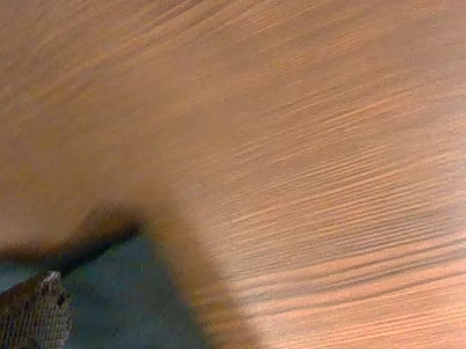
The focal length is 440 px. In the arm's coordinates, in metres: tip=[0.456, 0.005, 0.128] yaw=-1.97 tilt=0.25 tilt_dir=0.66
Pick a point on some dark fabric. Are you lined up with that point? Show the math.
Dark fabric: pixel (134, 341)
Spot straight below the gripper: (331, 126)
Offset right in the image ≈ -0.129 m
Offset up in the image ≈ -0.166 m
Image right, in the arm's axes = (cos(yaw), sin(yaw)) = (cos(-1.97), sin(-1.97)) = (-0.389, -0.921)
Image up, in the arm's axes = (-sin(yaw), cos(yaw)) = (0.921, -0.389)
Move = offset right · image right + offset up · image up = -0.129 · (-0.389, -0.921) + (-0.166) · (0.921, -0.389) = (-0.103, 0.183) m
Goal = tip + move = (0.456, 0.005) + (-0.103, 0.183) = (0.353, 0.188) m
Length of the move = √((-0.103)² + 0.183²) = 0.210 m
Lined up (within 0.02 m)? 0.210 ≥ 0.02, so no
